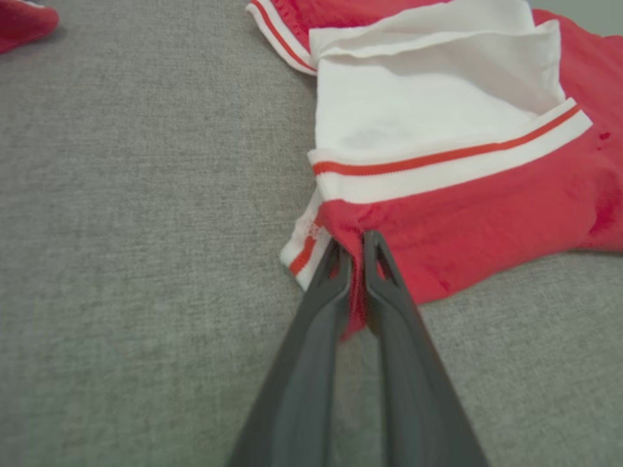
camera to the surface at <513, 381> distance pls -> approximately 3.6 inches
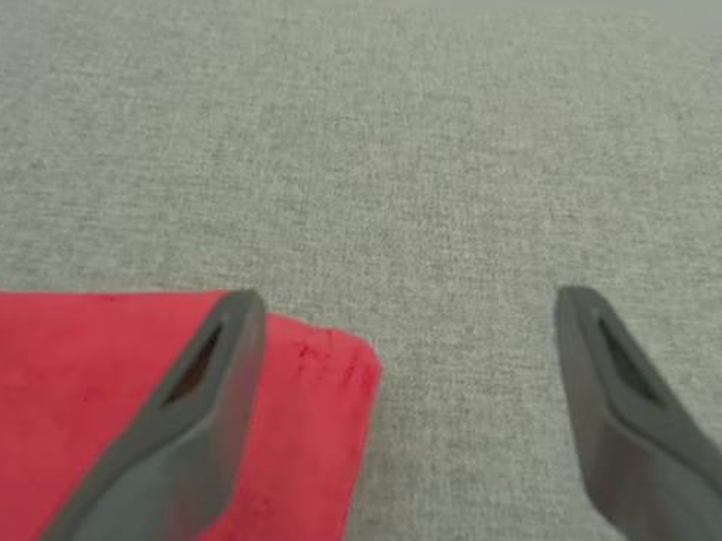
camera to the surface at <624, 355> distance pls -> approximately 3.7 inches
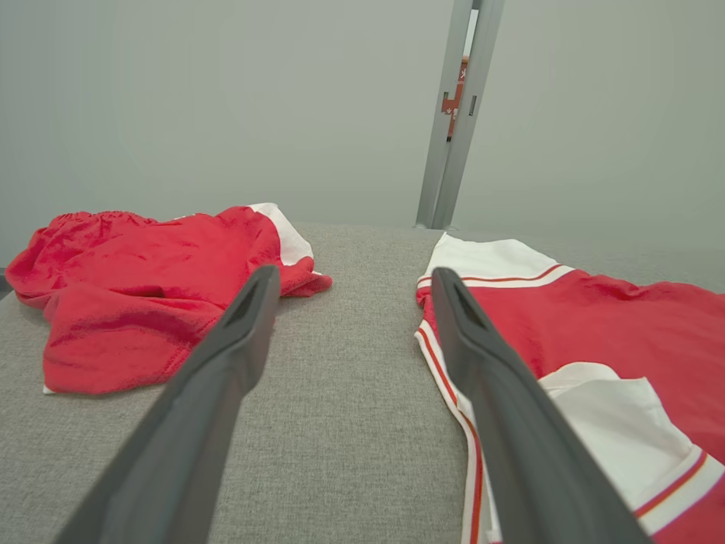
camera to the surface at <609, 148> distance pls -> approximately 29.1 inches
